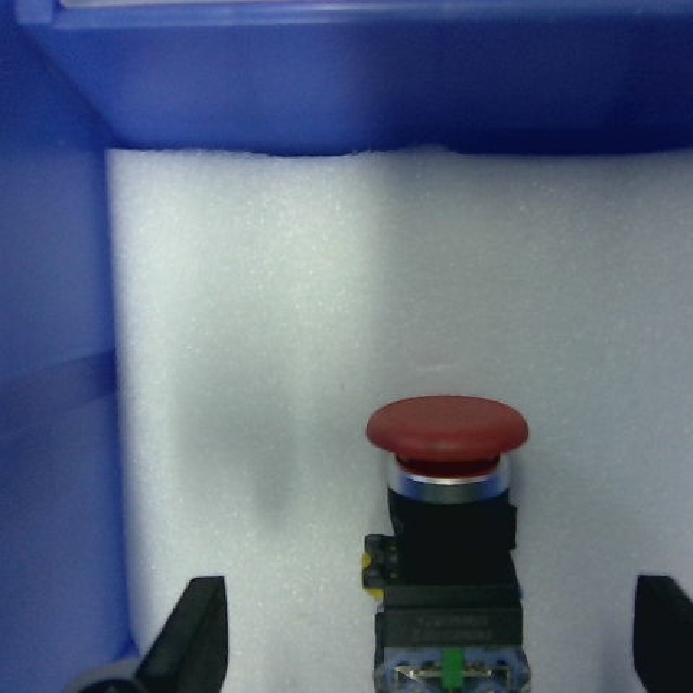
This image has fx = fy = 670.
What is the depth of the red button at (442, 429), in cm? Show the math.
Actual size ≈ 3.7 cm
Endpoints: (367, 429), (527, 429)
Size in pixels = 527 - 367 = 160 px
Distance = focal length * actual size / size in pixels = 670 * 3.7 / 160 = 15.5 cm
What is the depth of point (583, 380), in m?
0.18
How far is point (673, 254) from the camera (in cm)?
17.4
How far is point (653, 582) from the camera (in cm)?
13.9
